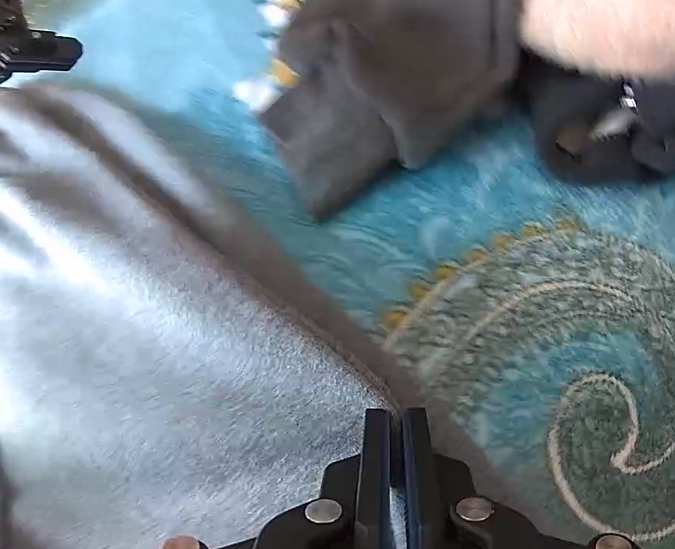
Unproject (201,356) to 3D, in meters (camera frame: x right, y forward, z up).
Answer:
(-0.053, 0.170, -0.031)

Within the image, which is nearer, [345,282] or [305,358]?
[305,358]

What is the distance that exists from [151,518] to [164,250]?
0.376 feet

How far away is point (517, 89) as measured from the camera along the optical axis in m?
0.199

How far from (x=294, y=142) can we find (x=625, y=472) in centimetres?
21.1

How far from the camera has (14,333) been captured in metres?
0.216

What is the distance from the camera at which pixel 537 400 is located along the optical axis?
16.1cm

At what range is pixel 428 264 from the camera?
0.194 metres

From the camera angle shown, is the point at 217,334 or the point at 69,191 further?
the point at 69,191

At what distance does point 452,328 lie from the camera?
0.593ft

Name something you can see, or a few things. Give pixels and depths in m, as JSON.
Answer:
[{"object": "patterned carpet", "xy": [611, 388], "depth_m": 0.154}, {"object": "dark grey garment", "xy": [405, 18], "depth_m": 0.216}, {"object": "sweatshirt", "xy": [131, 314], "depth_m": 0.187}]

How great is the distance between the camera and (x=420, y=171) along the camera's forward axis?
21.3 cm

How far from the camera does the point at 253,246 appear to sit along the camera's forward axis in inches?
7.99

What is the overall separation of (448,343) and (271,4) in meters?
0.292

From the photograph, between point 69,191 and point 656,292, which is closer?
point 656,292

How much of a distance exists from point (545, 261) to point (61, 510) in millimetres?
260

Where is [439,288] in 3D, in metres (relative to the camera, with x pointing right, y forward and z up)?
(0.043, 0.188, -0.006)

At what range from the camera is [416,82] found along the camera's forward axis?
19.7cm
